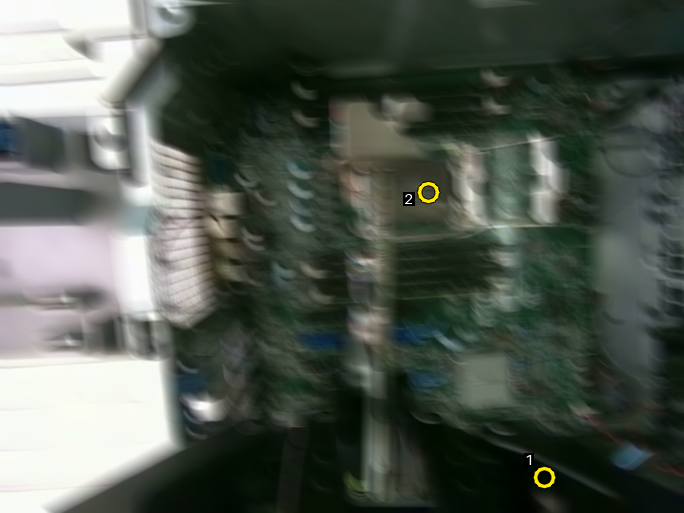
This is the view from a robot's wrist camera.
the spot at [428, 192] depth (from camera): 0.334 m
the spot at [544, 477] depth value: 0.088 m
